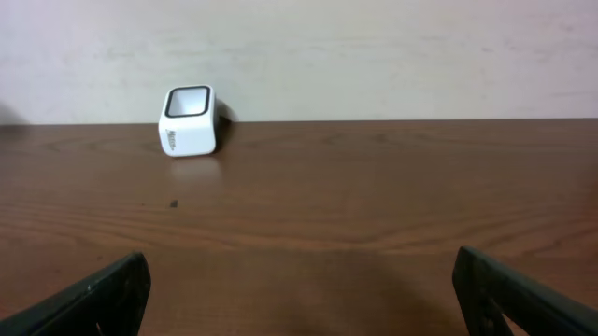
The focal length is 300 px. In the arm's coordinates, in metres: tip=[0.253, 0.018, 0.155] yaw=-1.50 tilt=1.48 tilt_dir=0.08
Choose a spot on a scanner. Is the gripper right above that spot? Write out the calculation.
Scanner: pixel (189, 119)
Where the gripper would land: below the image
Offset right in the image ≈ -0.179 m
Offset up in the image ≈ 0.387 m
Image right, in the arm's axes = (cos(yaw), sin(yaw)) = (cos(-1.50), sin(-1.50)) = (0.071, -0.997)
Image up, in the arm's axes = (-sin(yaw), cos(yaw)) = (0.997, 0.071)
Move = offset right × image right + offset up × image up = -0.179 × (0.071, -0.997) + 0.387 × (0.997, 0.071) = (0.373, 0.206) m
New position = tip + move = (0.253, 0.018) + (0.373, 0.206) = (0.626, 0.224) m
Distance to move = √(0.373² + 0.206²) = 0.426 m
Lined up (within 0.02 m)? 0.426 ≥ 0.02, so no
